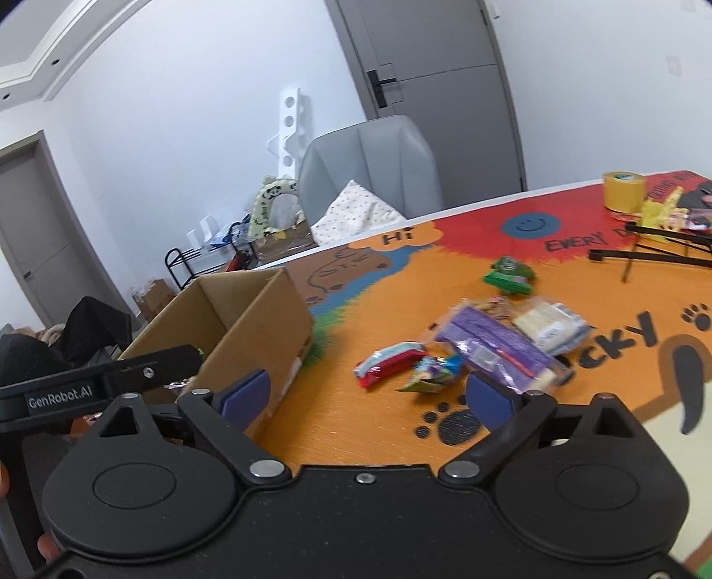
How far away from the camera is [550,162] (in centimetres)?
143.5

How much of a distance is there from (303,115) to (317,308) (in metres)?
1.701

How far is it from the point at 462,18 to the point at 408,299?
6.275ft

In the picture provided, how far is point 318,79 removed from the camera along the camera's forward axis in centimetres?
161.8

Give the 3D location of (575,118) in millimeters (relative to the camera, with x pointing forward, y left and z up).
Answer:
(1021, -855, 718)

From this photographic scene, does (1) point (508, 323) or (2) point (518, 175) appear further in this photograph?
(2) point (518, 175)

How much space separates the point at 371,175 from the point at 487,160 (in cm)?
112.4

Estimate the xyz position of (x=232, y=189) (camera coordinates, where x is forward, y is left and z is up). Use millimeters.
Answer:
(1990, 870, 686)

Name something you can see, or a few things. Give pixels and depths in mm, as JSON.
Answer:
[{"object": "cartoon-printed table mat", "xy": [578, 357], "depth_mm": 249}]

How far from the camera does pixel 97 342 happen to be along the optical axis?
1235mm

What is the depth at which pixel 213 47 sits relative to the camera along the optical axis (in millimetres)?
1462

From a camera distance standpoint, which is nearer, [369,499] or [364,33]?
[369,499]

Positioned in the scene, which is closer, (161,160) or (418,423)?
(418,423)

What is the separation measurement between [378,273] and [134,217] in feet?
8.139

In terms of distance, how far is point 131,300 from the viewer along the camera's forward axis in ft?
7.940

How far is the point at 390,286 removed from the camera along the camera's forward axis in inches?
17.36

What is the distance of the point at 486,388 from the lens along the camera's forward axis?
0.107 metres

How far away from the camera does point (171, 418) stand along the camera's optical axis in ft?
0.249
